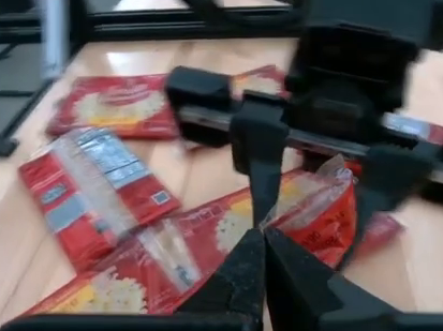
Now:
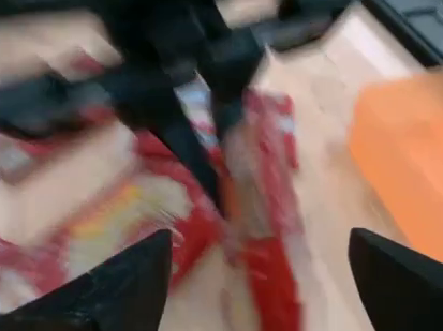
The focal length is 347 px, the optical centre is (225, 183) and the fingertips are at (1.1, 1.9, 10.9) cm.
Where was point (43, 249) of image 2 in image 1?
[201, 211]
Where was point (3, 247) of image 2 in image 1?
[171, 201]
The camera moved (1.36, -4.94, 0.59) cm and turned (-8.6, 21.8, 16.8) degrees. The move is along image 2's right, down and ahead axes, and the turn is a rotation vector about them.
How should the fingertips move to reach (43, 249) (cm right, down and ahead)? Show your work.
Match in image 1: (201, 211)
Lens distortion: small
Corrected for the turn = (201, 211) rotated by (8.6, -21.8, -16.8) degrees = (62, 186)
Parallax in y = 186 - 249 = -63 px
Pixels from centre = 186 - 183 = 3 px
Depth = (focal length * move down - pixels from centre * move ahead) / parallax = (347 * (-4.94) - 3 * 0.59) / (-63) = (-1714.18 - 1.77) / (-63) = -1715.95 / (-63) = 27.2 cm
Right of the camera ≈ -14.5 cm
Down from the camera ≈ 5.2 cm
From the fingertips = (right, down, depth) - fingertips = (-14.5, 5.2, 27.2) - (1.1, 1.9, 10.9) = (-15.6, 3.3, 16.3) cm
Between the fingers? no
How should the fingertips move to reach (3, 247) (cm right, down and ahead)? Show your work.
Match in image 1: (171, 201)
Lens distortion: small
Corrected for the turn = (171, 201) rotated by (8.6, -21.8, -16.8) degrees = (22, 186)
Parallax in y = 186 - 247 = -61 px
Pixels from centre = 186 - 183 = 3 px
Depth = (focal length * move down - pixels from centre * move ahead) / parallax = (347 * (-4.94) - 3 * 0.59) / (-61) = (-1714.18 - 1.77) / (-61) = -1715.95 / (-61) = 28.1 cm
Right of the camera ≈ -18.2 cm
Down from the camera ≈ 5.3 cm
From the fingertips = (right, down, depth) - fingertips = (-18.2, 5.3, 28.1) - (1.1, 1.9, 10.9) = (-19.3, 3.4, 17.2) cm
Between the fingers? no
